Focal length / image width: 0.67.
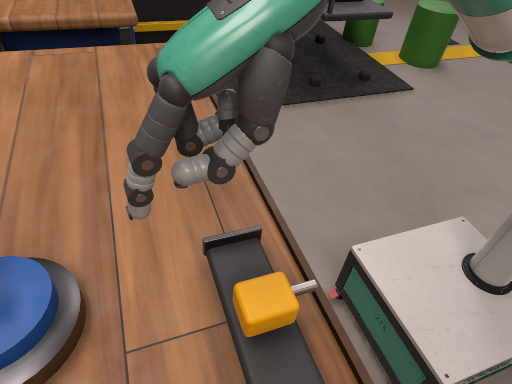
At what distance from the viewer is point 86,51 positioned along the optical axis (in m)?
0.851

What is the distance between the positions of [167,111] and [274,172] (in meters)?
1.673

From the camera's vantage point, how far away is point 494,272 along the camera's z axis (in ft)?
3.483

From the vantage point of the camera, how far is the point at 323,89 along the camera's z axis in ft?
8.508

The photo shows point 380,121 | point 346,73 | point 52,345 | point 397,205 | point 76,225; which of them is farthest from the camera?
point 346,73

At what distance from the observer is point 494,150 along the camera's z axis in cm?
222.2

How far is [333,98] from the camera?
2.516 m

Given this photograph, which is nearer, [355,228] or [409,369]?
[409,369]

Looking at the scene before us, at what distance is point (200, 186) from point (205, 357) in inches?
10.11

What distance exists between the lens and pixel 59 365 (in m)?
0.338

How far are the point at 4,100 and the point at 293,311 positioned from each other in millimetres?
682

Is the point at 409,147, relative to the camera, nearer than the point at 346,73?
Yes

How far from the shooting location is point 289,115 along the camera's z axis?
7.653ft

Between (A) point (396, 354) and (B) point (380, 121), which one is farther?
(B) point (380, 121)

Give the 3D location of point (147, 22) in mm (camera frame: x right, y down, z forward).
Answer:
(-742, -1159, 2393)

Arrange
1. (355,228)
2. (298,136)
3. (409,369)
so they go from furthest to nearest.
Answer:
(298,136) > (355,228) > (409,369)

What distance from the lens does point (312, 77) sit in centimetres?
259.2

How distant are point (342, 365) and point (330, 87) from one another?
8.211 ft

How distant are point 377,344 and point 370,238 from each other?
55.7 centimetres

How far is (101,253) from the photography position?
43.8 centimetres

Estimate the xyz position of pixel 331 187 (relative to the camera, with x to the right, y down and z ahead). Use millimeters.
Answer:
(398, -24, 1845)

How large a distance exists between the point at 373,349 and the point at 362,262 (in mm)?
303

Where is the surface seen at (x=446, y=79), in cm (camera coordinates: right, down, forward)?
(160.4, -94.7, 294.7)
